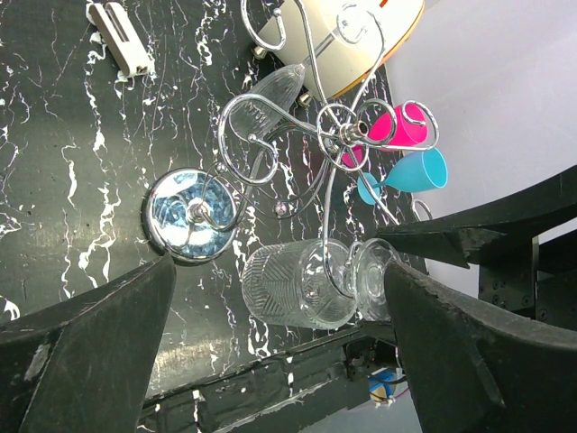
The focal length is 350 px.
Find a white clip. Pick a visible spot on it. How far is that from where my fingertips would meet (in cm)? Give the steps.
Where the fingertips would meet: at (277, 264), depth ≈ 14.9 cm
White clip: at (113, 23), depth ≈ 49.9 cm
Ahead = object depth − fingertip depth = 49.9 − 14.9 = 35.0 cm
Right of the fingertips ≈ -24.0 cm
Down from the fingertips ≈ -29.9 cm
Total distance = √(ahead² + right² + down²) = √(35.0² + (-24.0)² + (-29.9)²) = 51.9 cm
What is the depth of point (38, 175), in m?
0.42
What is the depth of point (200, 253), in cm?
50.8
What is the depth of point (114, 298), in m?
0.10
